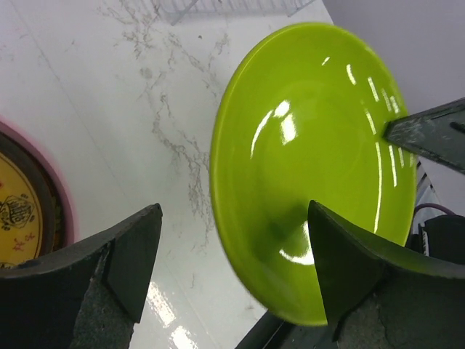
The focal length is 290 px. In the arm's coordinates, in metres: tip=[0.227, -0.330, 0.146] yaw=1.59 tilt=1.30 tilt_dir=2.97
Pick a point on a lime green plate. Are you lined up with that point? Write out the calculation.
Lime green plate: pixel (310, 99)
Spot straight below the gripper: (233, 211)
Error right in the image ≈ 0.029 m
Error up in the image ≈ 0.059 m
Image right, in the arm's axes = (cos(yaw), sin(yaw)) = (cos(1.59), sin(1.59)) = (-0.019, 1.000)
Image up, in the arm's axes = (-sin(yaw), cos(yaw)) = (-1.000, -0.019)
Move = error right · image right + error up · image up = 0.029 · (-0.019, 1.000) + 0.059 · (-1.000, -0.019) = (-0.060, 0.028) m
Target = tip + move = (0.227, -0.330) + (-0.060, 0.028) = (0.167, -0.302) m
Length of the move = √((-0.060)² + 0.028²) = 0.066 m
Lined up (within 0.02 m)? 0.066 ≥ 0.02, so no
